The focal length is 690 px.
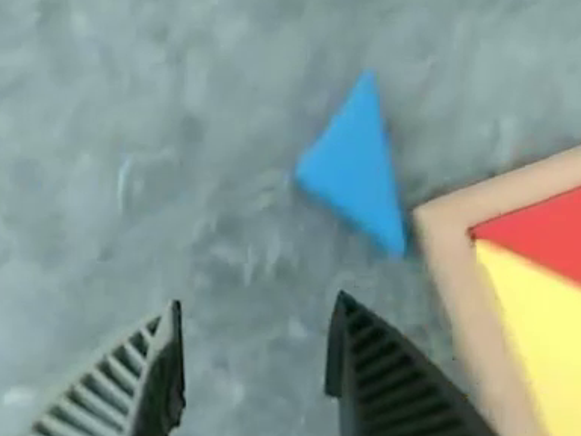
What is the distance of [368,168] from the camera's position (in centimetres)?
16.9

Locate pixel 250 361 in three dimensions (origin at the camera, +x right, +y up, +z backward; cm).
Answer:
(-0.9, -3.4, -16.1)

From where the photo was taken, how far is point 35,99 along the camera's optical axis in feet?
0.542

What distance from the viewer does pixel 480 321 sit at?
166mm

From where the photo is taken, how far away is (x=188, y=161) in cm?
16.8

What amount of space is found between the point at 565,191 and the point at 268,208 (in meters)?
0.073

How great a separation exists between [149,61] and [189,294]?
0.060 metres

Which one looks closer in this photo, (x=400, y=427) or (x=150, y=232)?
(x=400, y=427)

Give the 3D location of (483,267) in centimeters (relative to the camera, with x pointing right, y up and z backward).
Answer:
(4.6, -1.2, -16.8)

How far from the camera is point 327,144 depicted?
0.168m

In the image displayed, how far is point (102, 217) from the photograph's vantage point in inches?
6.36

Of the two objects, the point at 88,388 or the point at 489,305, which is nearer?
the point at 88,388

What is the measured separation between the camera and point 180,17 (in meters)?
0.177

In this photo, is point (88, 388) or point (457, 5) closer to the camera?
point (88, 388)

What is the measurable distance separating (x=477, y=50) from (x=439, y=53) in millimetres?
11

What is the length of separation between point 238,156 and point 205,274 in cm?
3.1

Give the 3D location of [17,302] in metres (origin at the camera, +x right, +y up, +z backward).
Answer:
(-0.063, -0.019, -0.154)

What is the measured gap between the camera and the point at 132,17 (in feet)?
0.573

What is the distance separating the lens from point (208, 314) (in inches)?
6.37

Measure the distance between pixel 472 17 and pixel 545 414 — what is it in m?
0.104

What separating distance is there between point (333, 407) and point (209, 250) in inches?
1.87
